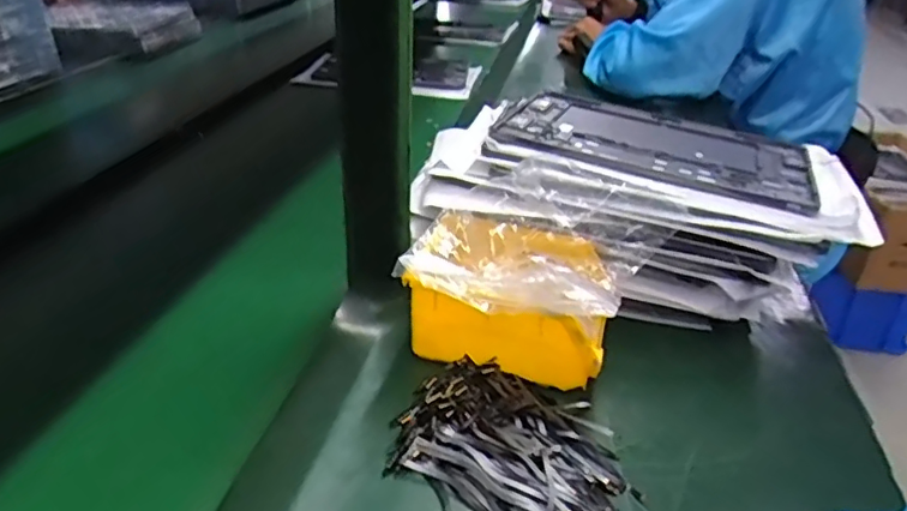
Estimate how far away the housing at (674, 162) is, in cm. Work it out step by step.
Endpoints: (496, 122), (818, 194)
Physical size ~ 28.6 cm
Size in the image = sqrt((818 - 496)**2 + (194 - 122)**2) = 330 px
Focal length ~ 680 px
Distance = focal length * physical size / size in the image = 680 * 28.6 / 330 = 58.9 cm
